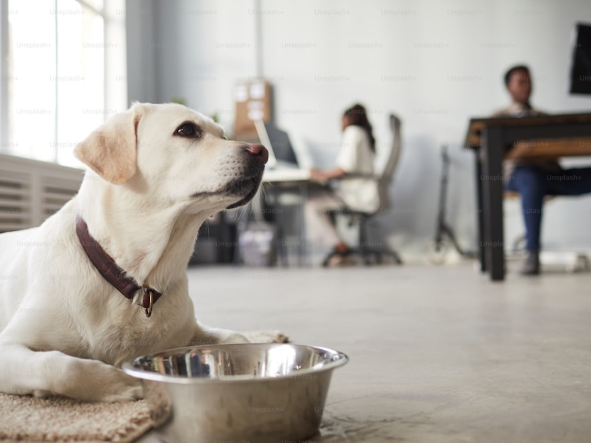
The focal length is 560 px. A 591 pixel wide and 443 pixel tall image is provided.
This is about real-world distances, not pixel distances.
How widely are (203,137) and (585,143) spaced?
3268 mm

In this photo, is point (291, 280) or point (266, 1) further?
point (266, 1)

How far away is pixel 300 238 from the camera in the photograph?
629 cm

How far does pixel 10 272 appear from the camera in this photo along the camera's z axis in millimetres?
1389

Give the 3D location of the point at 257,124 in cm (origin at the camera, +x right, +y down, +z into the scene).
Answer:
(-40, -102, 585)

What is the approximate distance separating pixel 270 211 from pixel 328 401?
560 centimetres

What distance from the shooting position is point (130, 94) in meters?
6.88

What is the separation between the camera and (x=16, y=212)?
3.46 metres

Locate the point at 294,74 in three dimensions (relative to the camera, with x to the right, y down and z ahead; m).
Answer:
(-0.02, -1.90, 7.18)

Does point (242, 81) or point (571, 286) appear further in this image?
point (242, 81)

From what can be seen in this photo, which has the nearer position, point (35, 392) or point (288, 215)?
point (35, 392)

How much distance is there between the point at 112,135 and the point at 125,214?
0.61 feet

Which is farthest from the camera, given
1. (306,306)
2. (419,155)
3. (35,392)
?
(419,155)

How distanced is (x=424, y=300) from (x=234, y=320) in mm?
1029

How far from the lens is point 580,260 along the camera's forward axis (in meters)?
4.46

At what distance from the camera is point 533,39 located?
6.64m

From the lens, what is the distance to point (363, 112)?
19.0 feet

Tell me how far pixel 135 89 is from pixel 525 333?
248 inches

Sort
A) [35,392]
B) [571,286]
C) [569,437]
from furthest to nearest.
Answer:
[571,286] > [35,392] > [569,437]

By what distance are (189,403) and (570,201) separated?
6.62 metres

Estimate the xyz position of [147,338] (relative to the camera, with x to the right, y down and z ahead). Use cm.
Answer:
(-32, 25, 120)

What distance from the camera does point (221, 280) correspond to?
4379mm

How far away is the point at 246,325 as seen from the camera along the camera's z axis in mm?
2016
